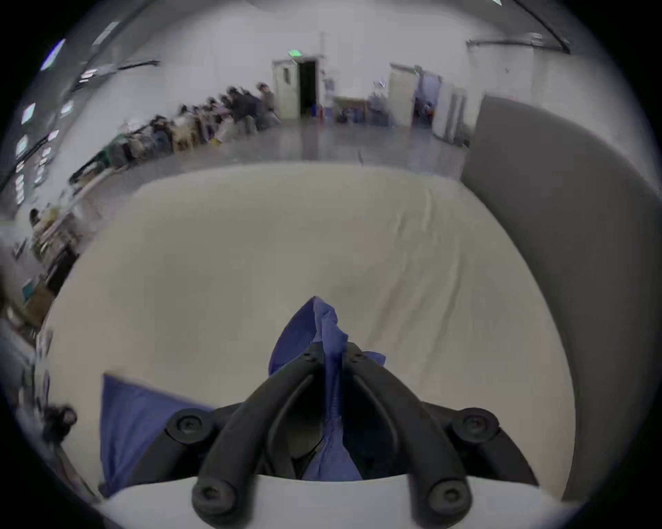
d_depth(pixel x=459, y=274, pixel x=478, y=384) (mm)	171
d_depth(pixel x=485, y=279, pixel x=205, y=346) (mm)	115
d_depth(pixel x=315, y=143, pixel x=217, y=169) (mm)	2234
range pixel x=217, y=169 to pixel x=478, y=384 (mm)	1292
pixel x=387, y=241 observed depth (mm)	484
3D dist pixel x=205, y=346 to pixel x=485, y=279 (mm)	650
